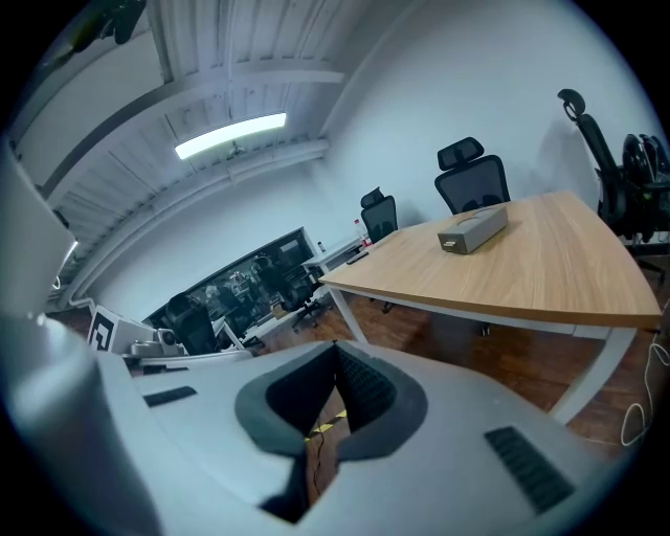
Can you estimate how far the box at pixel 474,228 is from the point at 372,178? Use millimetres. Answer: 2075
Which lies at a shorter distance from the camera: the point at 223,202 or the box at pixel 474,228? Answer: box at pixel 474,228
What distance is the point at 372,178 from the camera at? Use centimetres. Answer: 207.8
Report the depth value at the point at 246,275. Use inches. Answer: 103.1
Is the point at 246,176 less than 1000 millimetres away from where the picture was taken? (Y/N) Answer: N
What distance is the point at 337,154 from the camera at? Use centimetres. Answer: 233.4
